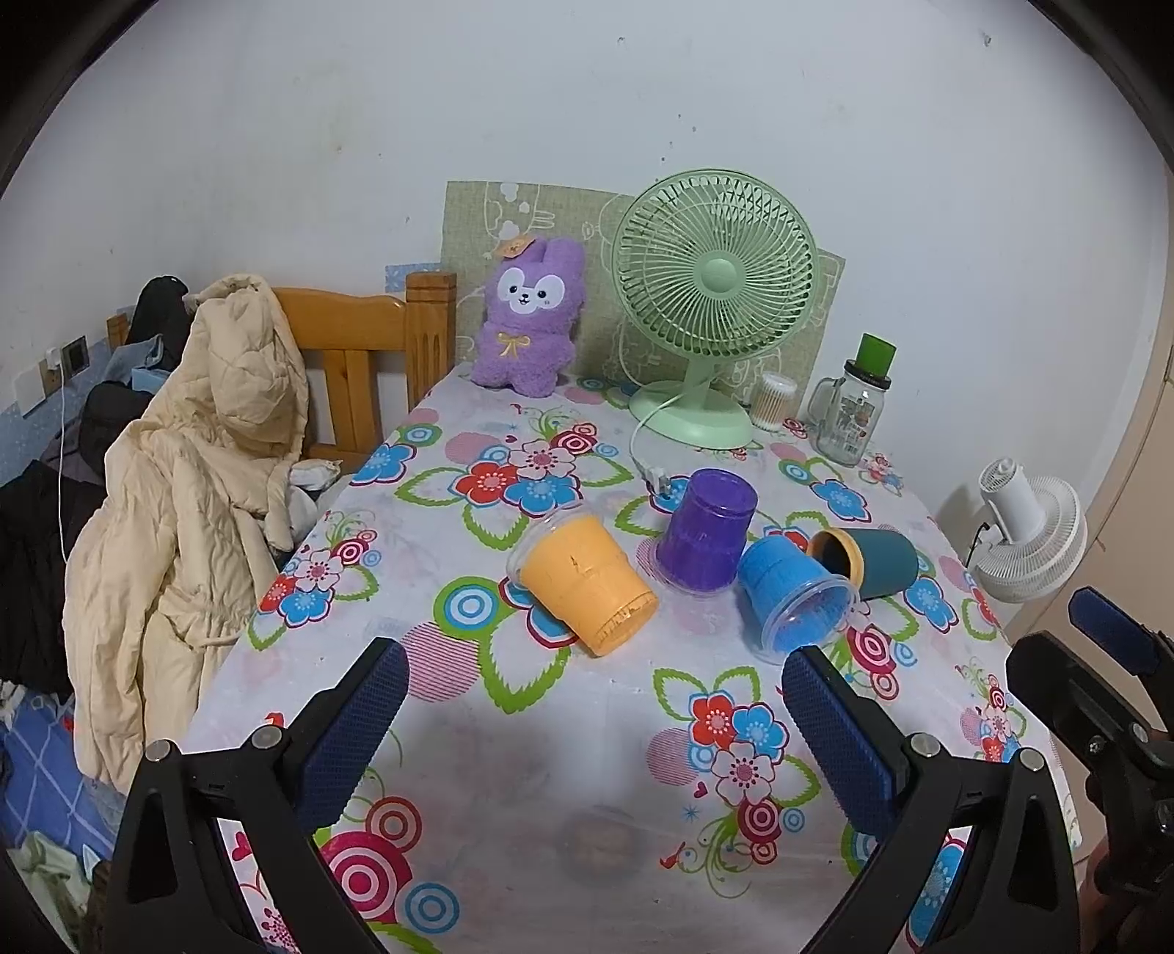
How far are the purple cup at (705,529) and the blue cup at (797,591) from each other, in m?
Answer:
0.079 meters
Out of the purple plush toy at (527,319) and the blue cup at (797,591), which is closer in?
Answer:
The blue cup
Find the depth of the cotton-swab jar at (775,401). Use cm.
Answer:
59.4 centimeters
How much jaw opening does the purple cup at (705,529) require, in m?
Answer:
0.059 meters
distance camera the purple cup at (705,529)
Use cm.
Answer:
30.9 centimeters
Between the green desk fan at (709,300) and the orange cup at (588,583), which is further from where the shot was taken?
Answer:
The green desk fan
